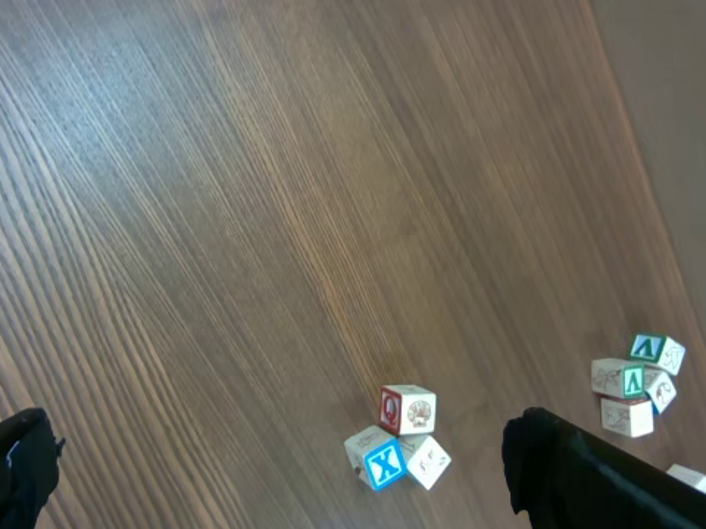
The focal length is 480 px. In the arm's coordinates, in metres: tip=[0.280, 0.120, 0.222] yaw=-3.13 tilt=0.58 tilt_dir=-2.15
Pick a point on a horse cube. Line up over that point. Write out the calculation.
Horse cube: pixel (409, 403)
Where the gripper would land: (163, 322)
Gap right in the image ≈ 0.173 m
Gap up in the image ≈ -0.062 m
Image right, in the arm's axes = (cos(yaw), sin(yaw)) = (cos(-3.13), sin(-3.13)) = (-1.000, -0.012)
Image up, in the arm's axes = (-sin(yaw), cos(yaw)) = (0.012, -1.000)
Move = gap right × image right + gap up × image up = 0.173 × (-1.000, -0.012) + (-0.062) × (0.012, -1.000) = (-0.174, 0.060) m
Target = tip + move = (0.280, 0.120) + (-0.174, 0.060) = (0.106, 0.180) m
Distance to move = √((-0.174)² + 0.060²) = 0.184 m
Already lined up (within 0.02 m)? 0.184 ≥ 0.02, so no
